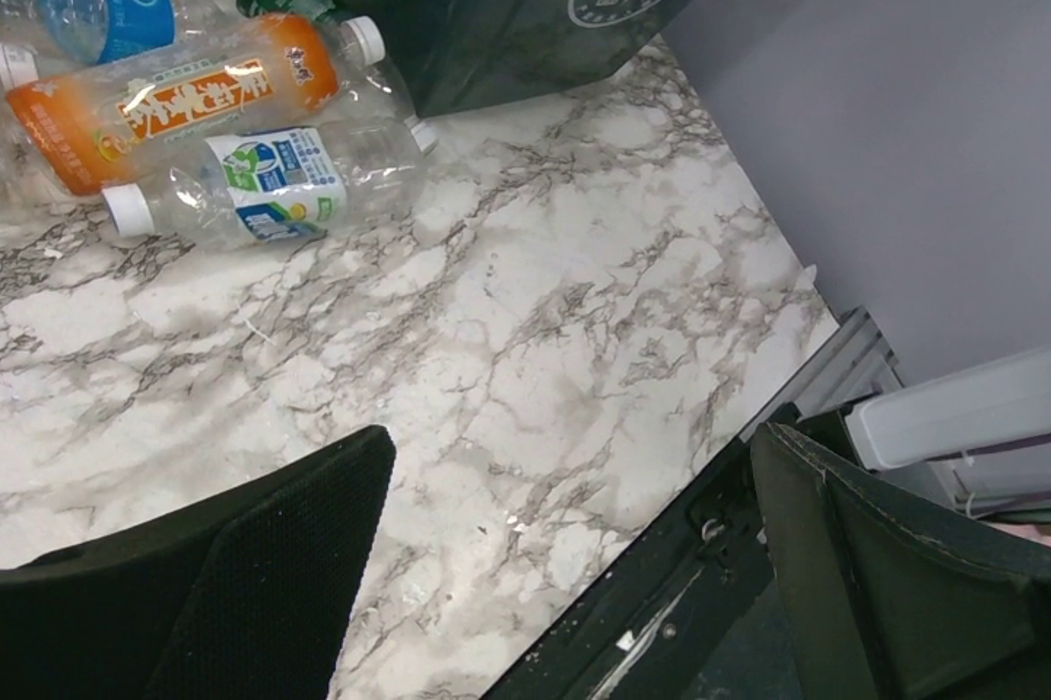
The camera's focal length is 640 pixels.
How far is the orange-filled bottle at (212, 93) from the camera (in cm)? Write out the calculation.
True size: about 21.6 cm
Edges: (31, 147), (382, 44)
Size in the image = sqrt((382 - 31)^2 + (147 - 44)^2) = 366 px
Distance = focal length * true size / size in the image = 640 * 21.6 / 366 = 37.8 cm
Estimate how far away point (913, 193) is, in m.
0.707
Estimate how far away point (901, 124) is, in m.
0.679
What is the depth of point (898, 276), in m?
0.768
